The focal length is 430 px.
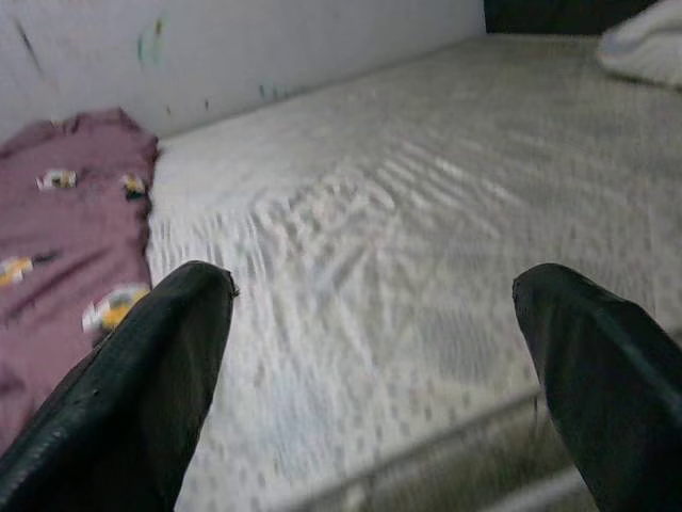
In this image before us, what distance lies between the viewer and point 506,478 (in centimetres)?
32.5

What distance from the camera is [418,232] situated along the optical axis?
1.861 feet

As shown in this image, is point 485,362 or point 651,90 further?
point 651,90

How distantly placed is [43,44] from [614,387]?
158.1cm

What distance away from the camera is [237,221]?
74.1 centimetres

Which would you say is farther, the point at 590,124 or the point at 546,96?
the point at 546,96

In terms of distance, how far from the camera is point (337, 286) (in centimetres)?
51.2

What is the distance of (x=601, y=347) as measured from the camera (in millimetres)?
72

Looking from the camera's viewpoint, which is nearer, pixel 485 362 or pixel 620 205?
pixel 485 362

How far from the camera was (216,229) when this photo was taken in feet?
2.401

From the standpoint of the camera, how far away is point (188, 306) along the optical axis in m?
0.077

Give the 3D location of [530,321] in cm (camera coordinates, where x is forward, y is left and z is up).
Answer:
(9.9, -4.3, -1.6)

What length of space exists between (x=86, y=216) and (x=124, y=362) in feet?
3.088

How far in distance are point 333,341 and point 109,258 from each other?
42.6 cm

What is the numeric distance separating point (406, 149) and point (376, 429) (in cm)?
59.5

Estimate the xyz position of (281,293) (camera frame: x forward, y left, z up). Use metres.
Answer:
(0.527, 0.070, -0.051)

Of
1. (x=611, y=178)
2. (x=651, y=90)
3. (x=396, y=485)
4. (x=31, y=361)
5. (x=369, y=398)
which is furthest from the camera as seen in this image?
(x=651, y=90)

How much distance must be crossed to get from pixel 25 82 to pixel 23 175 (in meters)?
0.322

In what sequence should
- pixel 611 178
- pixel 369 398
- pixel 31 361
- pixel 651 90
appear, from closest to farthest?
pixel 369 398 → pixel 31 361 → pixel 611 178 → pixel 651 90

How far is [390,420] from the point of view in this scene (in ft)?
1.135

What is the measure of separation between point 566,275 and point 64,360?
0.539 meters

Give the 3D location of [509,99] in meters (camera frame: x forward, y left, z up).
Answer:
(0.931, -0.364, 0.324)

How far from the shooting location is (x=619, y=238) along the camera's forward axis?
0.459m
